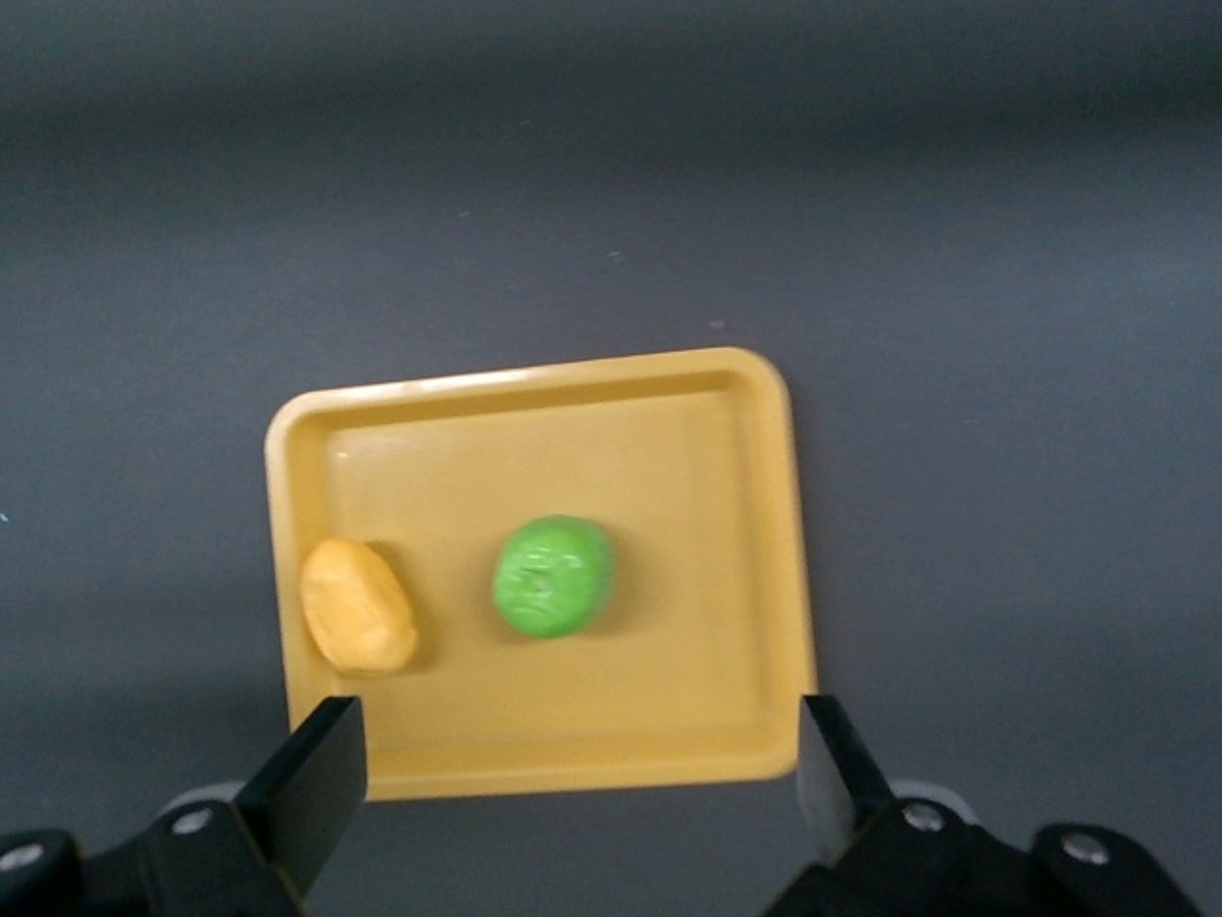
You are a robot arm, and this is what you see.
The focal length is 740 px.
Q1. Can you tell whether the potato at [359, 606] is broader than 0.1 m? Yes or no?
A1. no

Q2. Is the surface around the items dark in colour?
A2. Yes, the surface is dark grey.

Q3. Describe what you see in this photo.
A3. A yellow rectangular tray with rounded corners sits on a dark grey surface. Inside it are a rounded green object near the middle and a lumpy yellow-orange object towards the left. Two black gripper fingers reach in from the bottom corners of the view.

Q4. distance from camera to the tray at [753, 574]?
A4. 0.474 m

Q5. What's the grasp width for the object at [554, 577]?
A5. 0.071 m

Q6. I'd like the distance from the camera to the object at [554, 577].
A6. 0.425 m

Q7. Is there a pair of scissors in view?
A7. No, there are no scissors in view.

